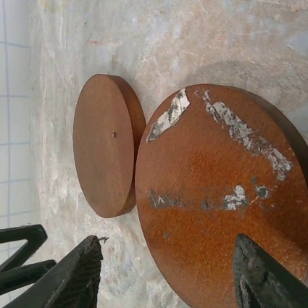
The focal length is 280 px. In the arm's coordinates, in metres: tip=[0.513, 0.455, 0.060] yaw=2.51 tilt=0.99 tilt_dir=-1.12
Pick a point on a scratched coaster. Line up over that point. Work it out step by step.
Scratched coaster: at (230, 196)
Where the gripper would land: (235, 228)
Offset right in the picture ≈ -0.002 m
Offset up in the picture ≈ 0.013 m
Picture right, in the arm's axes = (cos(yaw), sin(yaw)) = (cos(2.51), sin(2.51)) = (-0.807, 0.590)
Picture up, in the arm's axes = (-sin(yaw), cos(yaw)) = (-0.590, -0.807)
Move = offset right × picture right + offset up × picture up = -0.002 × (-0.807, 0.590) + 0.013 × (-0.590, -0.807) = (-0.006, -0.012) m
Goal = tip + move = (0.513, 0.455) + (-0.006, -0.012) = (0.507, 0.443) m
Length of the move = √((-0.006)² + (-0.012)²) = 0.013 m
Lined up before moving (within 0.02 m)? 0.013 < 0.02, so yes
